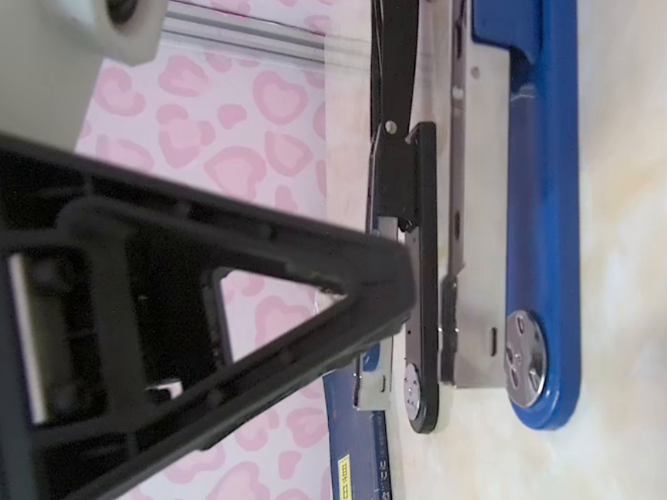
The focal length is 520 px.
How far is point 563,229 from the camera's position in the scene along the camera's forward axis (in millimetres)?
138

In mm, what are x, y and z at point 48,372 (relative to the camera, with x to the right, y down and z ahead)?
(-47, 21, 107)

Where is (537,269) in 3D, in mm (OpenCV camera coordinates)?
(60, 5, 144)

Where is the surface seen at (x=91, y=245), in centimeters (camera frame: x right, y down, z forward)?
(-4.3, 0.0, 11.6)

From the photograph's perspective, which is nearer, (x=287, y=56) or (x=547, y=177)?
(x=547, y=177)

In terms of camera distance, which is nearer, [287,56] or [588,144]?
[588,144]

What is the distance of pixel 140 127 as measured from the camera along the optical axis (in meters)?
0.799

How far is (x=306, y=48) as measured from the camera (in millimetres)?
816

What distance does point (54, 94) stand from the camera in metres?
0.167

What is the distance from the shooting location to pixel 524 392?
0.146 m

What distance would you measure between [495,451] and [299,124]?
692 mm

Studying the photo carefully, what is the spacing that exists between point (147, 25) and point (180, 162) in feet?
2.091

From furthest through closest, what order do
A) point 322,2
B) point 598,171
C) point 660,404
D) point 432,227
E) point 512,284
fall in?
1. point 322,2
2. point 432,227
3. point 512,284
4. point 598,171
5. point 660,404

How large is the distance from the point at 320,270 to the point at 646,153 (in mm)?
80

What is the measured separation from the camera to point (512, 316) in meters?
0.150

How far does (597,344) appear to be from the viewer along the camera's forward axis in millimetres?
125

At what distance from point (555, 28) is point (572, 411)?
0.342 ft

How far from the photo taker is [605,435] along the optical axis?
11.9 cm

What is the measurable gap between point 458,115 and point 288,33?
704mm

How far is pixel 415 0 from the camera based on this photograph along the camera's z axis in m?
0.286

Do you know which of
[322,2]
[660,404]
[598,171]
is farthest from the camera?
[322,2]

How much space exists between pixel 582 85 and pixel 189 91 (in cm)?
73.2

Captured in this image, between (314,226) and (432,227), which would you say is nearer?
(314,226)
